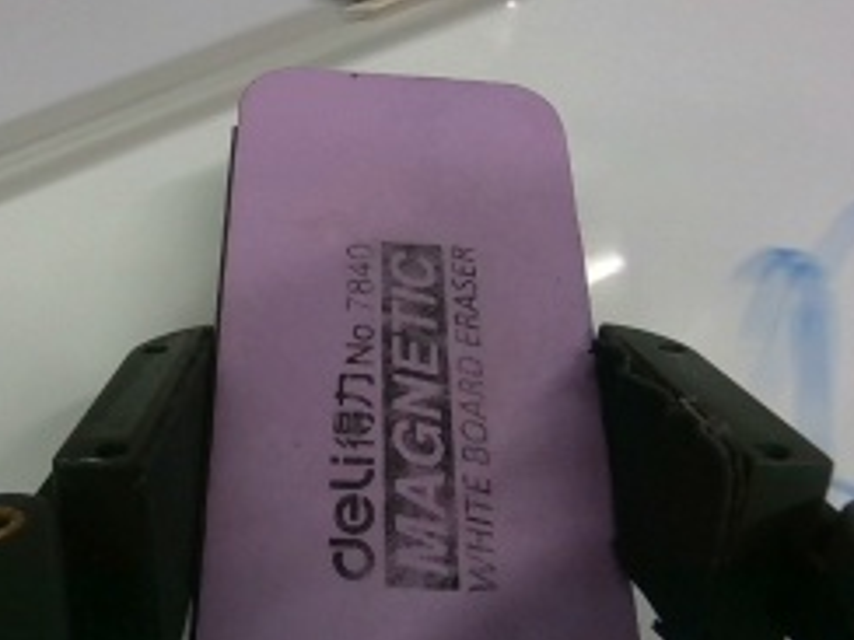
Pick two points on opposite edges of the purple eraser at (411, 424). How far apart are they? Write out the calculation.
Actual size: about 4.4 cm
Endpoints: (215, 424), (600, 424)
Size in the image = 600 - 215 = 385 px
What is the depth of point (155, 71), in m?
0.160
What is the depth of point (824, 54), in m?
0.162
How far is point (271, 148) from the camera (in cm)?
10.1
